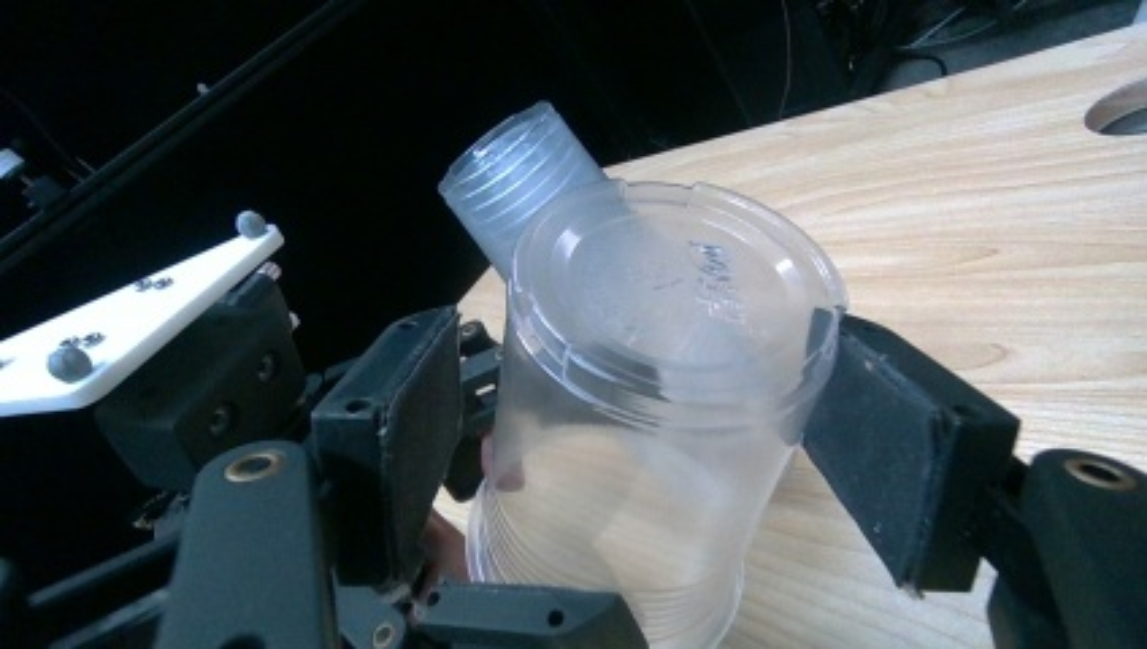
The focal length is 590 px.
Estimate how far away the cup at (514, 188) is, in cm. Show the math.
Actual size ~ 4.8 cm
Endpoints: (468, 229), (574, 137)
Size in pixels = sqrt((574 - 468)**2 + (229 - 137)**2) = 140 px
Distance from the camera = focal length * actual size / size in pixels = 590 * 4.8 / 140 = 20.2 cm
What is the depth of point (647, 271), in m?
0.091
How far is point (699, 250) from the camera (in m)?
0.091
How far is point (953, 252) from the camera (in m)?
0.294
